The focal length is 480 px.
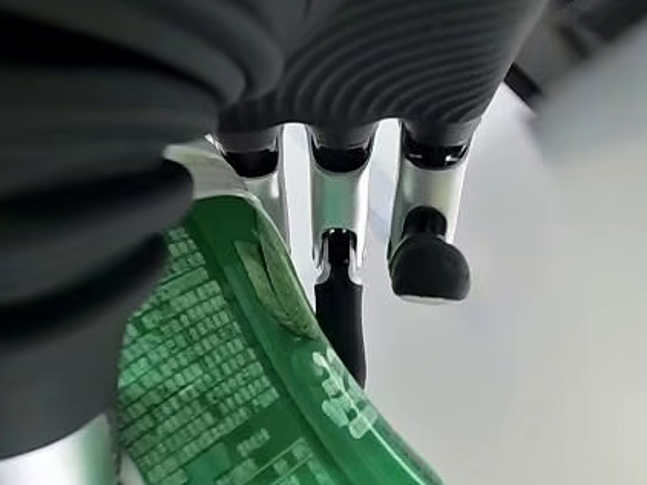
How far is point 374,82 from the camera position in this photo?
3.58 inches

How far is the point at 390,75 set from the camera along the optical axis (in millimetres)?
89

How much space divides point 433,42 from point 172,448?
0.08 m

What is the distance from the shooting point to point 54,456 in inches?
2.35

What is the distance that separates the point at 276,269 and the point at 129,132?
5.1cm

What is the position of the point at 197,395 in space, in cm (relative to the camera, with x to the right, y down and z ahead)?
(-2.2, 2.7, 8.2)

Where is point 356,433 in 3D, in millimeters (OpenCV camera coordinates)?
(6, 35, 85)

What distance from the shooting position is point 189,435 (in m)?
0.08

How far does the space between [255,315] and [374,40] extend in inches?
1.99

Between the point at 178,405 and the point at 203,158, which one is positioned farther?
the point at 203,158

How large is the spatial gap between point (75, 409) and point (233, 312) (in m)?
0.04

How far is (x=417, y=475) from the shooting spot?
8.7cm

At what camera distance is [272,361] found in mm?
86

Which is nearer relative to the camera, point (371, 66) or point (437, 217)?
point (371, 66)

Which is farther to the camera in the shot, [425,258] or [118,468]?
[425,258]

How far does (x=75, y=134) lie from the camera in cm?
4.9

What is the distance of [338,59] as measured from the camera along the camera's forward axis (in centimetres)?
8.2
